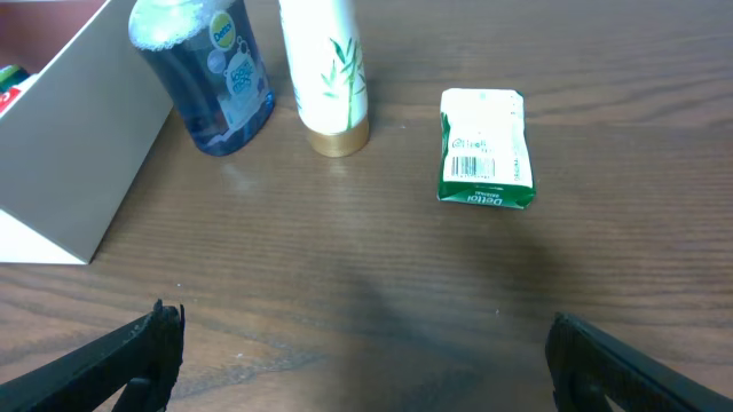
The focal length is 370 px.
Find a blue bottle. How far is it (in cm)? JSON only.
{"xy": [191, 38], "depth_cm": 21.5}
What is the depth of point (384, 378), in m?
0.18
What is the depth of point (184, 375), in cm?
19.2
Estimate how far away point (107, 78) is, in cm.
24.4
